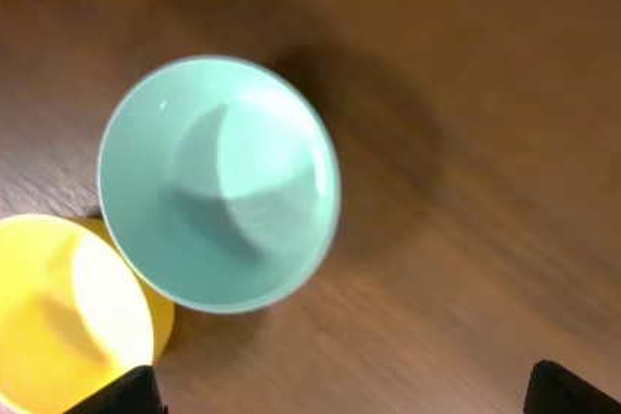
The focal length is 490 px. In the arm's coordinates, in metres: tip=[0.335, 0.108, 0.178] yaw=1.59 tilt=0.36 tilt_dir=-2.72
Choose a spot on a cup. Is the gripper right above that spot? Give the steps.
Cup: at (58, 320)
Going straight down, the gripper lands at: (395, 238)
Offset right in the image ≈ -0.217 m
Offset up in the image ≈ -0.061 m
Image right, in the arm's axes = (cos(yaw), sin(yaw)) = (cos(1.59), sin(1.59)) = (-0.019, 1.000)
Image up, in the arm's axes = (-sin(yaw), cos(yaw)) = (-1.000, -0.019)
Move = offset right × image right + offset up × image up = -0.217 × (-0.019, 1.000) + (-0.061) × (-1.000, -0.019) = (0.065, -0.216) m
New position = tip + move = (0.335, 0.108) + (0.065, -0.216) = (0.400, -0.108) m
Distance to move = √(0.065² + (-0.216)²) = 0.226 m
Lined up (within 0.02 m)? 0.226 ≥ 0.02, so no
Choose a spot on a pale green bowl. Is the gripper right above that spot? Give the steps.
Pale green bowl: at (218, 164)
Going straight down, the gripper lands at: (395, 238)
Offset right in the image ≈ -0.103 m
Offset up in the image ≈ 0.042 m
Image right, in the arm's axes = (cos(yaw), sin(yaw)) = (cos(1.59), sin(1.59)) = (-0.019, 1.000)
Image up, in the arm's axes = (-sin(yaw), cos(yaw)) = (-1.000, -0.019)
Move = offset right × image right + offset up × image up = -0.103 × (-0.019, 1.000) + 0.042 × (-1.000, -0.019) = (-0.040, -0.104) m
New position = tip + move = (0.335, 0.108) + (-0.040, -0.104) = (0.295, 0.004) m
Distance to move = √((-0.040)² + (-0.104)²) = 0.111 m
Lined up (within 0.02 m)? 0.111 ≥ 0.02, so no
